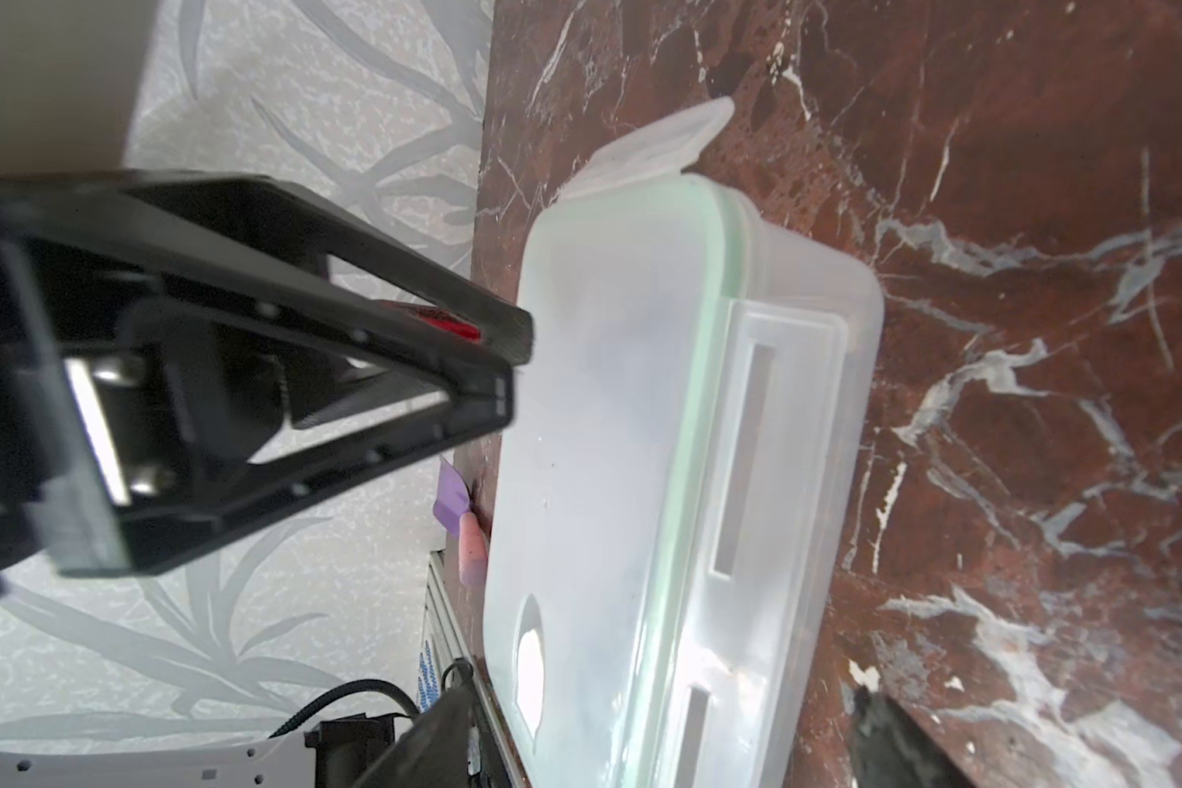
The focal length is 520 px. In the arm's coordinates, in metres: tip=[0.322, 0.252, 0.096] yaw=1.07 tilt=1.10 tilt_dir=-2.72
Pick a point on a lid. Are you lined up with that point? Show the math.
Lid: at (631, 271)
Where the gripper would land if lowered vertically: (938, 638)
Error right in the image ≈ -0.038 m
Error up in the image ≈ 0.093 m
Image right, in the arm's axes = (cos(yaw), sin(yaw)) = (cos(1.07), sin(1.07)) = (0.480, 0.877)
Image up, in the arm's axes = (-sin(yaw), cos(yaw)) = (-0.877, 0.480)
Move = error right * image right + error up * image up = -0.038 * (0.480, 0.877) + 0.093 * (-0.877, 0.480) = (-0.100, 0.011) m
New position = tip + move = (0.322, 0.252) + (-0.100, 0.011) = (0.222, 0.263) m
Distance to move = sqrt((-0.100)^2 + 0.011^2) = 0.101 m
Lined up (within 0.02 m)? 0.101 >= 0.02, so no
